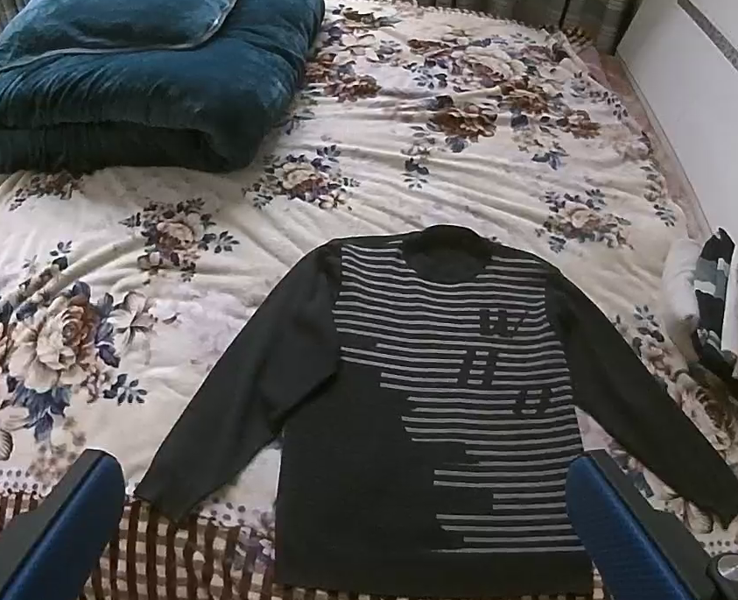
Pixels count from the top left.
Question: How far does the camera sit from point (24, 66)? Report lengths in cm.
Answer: 97.5cm.

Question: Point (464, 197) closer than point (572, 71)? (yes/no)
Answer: Yes.

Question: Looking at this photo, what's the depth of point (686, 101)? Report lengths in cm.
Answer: 124.3cm.

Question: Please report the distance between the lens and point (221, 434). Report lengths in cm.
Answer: 71.6cm.

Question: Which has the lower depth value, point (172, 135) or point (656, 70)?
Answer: Point (172, 135).

